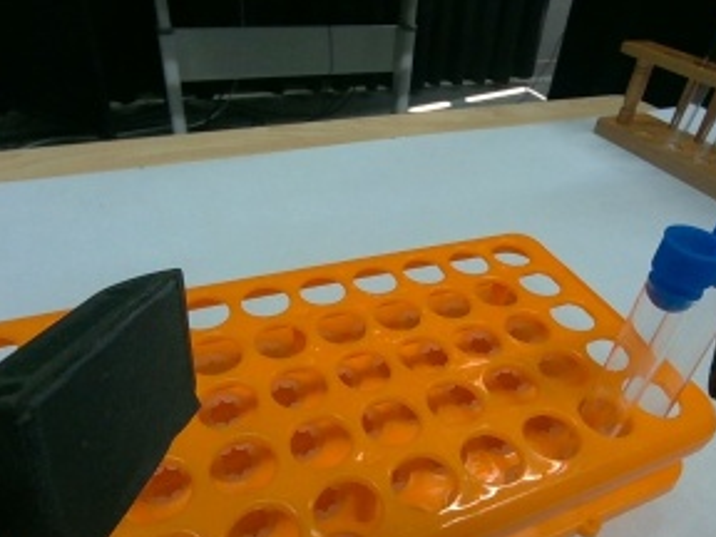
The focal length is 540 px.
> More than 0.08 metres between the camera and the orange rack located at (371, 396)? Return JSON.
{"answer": true}
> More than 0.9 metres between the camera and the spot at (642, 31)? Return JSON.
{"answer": true}
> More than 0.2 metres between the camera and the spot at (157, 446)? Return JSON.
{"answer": false}
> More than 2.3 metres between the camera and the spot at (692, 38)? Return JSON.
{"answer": false}
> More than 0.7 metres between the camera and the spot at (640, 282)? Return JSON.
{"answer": false}
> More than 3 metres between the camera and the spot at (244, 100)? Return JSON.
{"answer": false}
